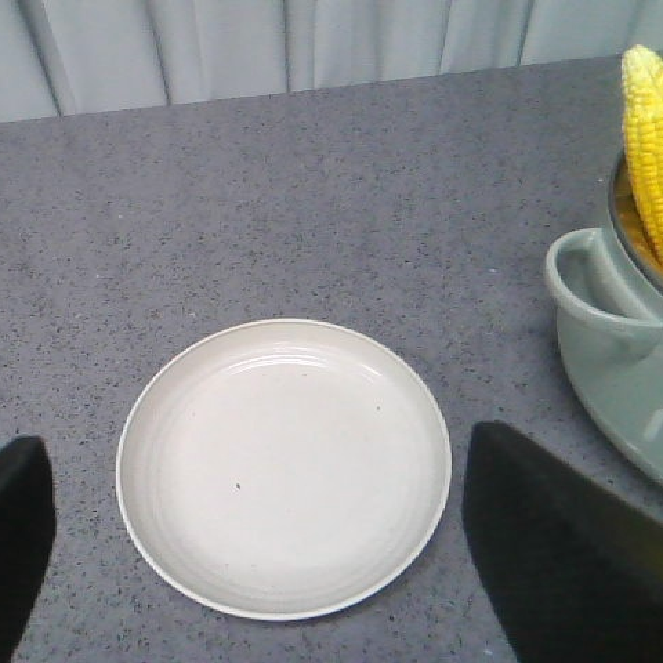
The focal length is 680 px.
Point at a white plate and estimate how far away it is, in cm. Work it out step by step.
Pixel: (283, 455)
Opposite edges: (116, 469), (449, 469)
Apparent span = 449 - 116 = 333 px
Physical span: about 18.9 cm
Depth = focal length * physical span / apparent span = 680 * 18.9 / 333 = 38.6 cm
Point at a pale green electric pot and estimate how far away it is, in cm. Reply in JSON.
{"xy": [637, 346], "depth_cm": 33.5}
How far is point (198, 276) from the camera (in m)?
0.545
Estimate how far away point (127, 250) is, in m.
0.576
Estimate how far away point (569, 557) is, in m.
0.088
